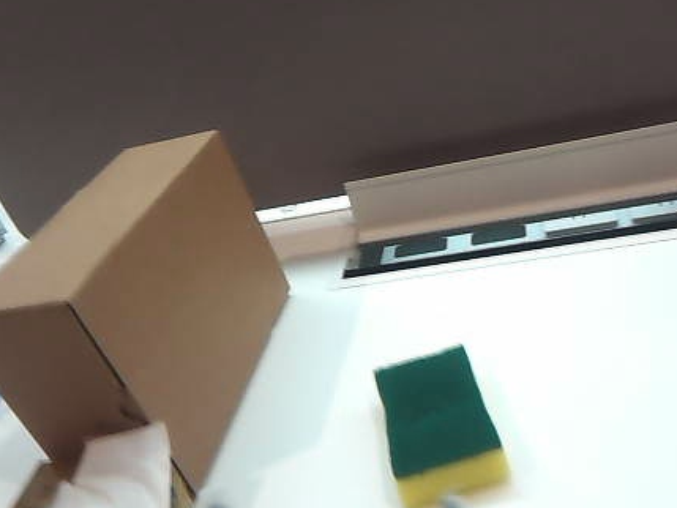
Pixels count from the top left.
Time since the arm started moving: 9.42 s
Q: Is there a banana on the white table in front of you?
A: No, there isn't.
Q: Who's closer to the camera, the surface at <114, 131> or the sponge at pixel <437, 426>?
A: The sponge at pixel <437, 426>.
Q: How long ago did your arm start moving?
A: 9.42 s ago.
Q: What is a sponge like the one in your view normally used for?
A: Scrubbing and washing dishes.
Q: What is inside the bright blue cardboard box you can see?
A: The cardboard box is brown, not bright blue, and its contents can't be seen.
